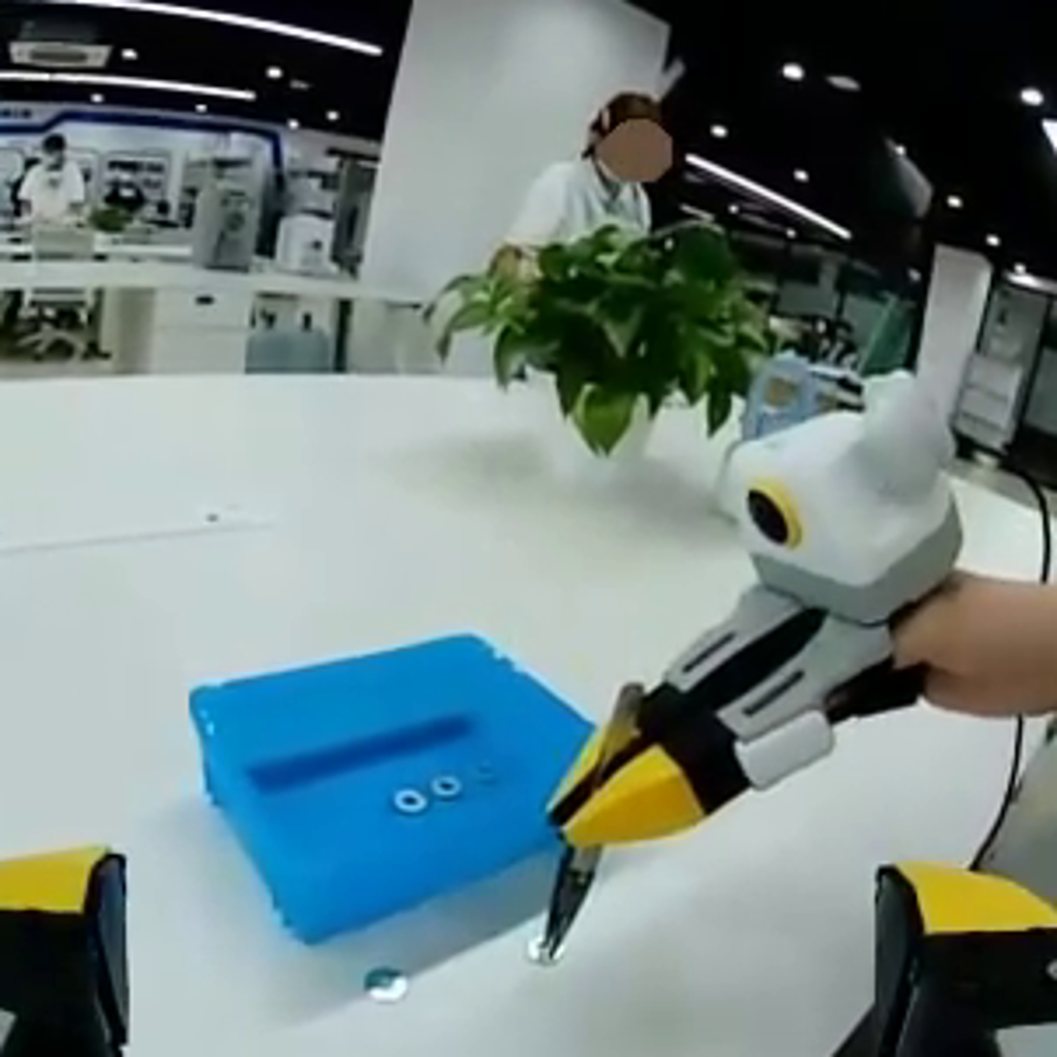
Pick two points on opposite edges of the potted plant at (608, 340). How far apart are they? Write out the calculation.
Actual size ≈ 31.3 cm
Opposite edges: (495, 363), (760, 310)
Apparent size = sqrt((760 - 495)^2 + (363 - 310)^2) = 270 px
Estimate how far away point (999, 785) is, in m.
0.41
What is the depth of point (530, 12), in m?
2.68
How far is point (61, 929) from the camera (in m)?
0.07
